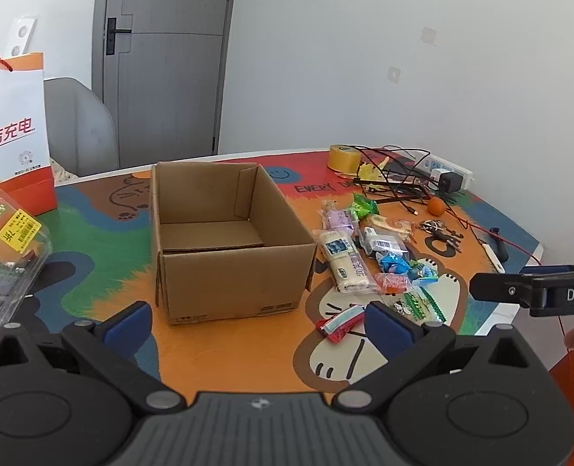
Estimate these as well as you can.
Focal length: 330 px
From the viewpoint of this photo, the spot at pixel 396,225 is 55.7 centimeters away.
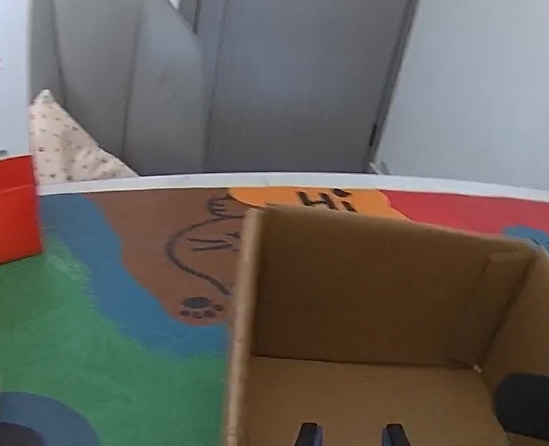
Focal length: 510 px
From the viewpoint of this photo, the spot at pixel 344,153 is 217.7 centimeters away.
